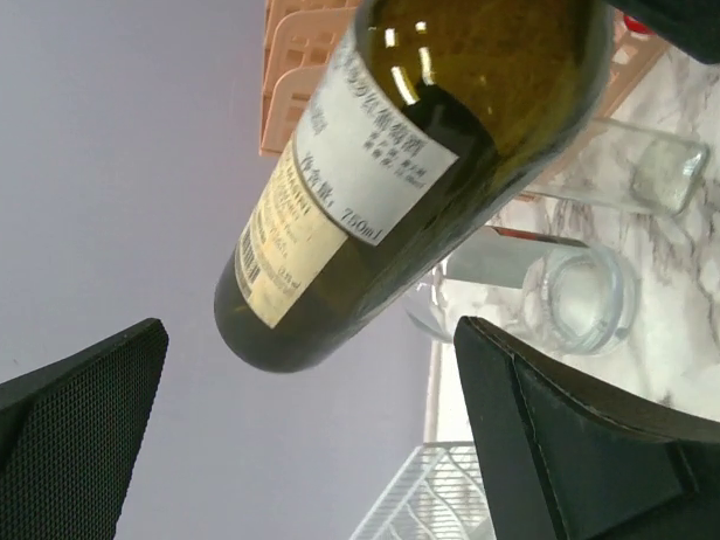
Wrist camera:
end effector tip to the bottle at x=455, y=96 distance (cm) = 8
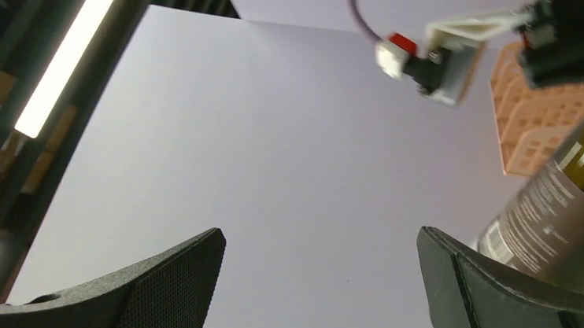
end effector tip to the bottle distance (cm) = 14
